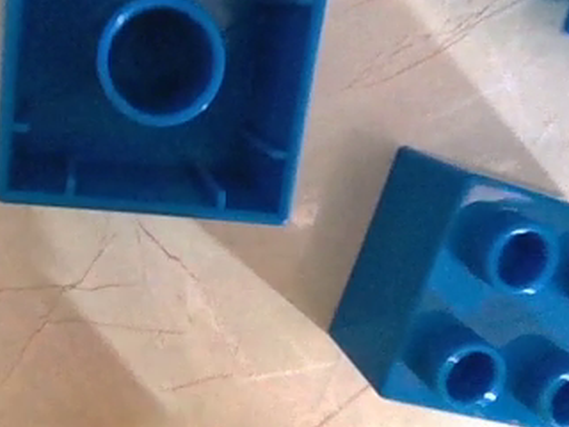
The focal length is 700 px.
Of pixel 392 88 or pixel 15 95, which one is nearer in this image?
pixel 15 95

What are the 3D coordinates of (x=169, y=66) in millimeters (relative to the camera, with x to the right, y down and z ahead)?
(-14, -18, 85)

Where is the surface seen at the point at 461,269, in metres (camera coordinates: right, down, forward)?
(0.022, 0.007, 0.092)

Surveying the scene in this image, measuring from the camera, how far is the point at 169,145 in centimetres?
9.1

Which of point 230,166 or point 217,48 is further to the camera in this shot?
point 230,166

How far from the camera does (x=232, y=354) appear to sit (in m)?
0.107

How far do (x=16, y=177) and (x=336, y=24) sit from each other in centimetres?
4.9

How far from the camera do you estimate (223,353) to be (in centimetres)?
10.6

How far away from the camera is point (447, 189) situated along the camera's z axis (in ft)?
0.306

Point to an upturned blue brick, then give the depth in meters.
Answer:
[164, 43], 0.085 meters

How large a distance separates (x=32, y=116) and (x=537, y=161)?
76 mm

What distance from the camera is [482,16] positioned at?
104 millimetres

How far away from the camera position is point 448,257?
0.300 feet

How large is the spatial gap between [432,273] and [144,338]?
42 mm

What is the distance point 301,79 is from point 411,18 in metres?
0.033

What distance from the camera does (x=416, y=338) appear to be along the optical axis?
0.305 ft

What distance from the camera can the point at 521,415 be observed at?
9.9 cm
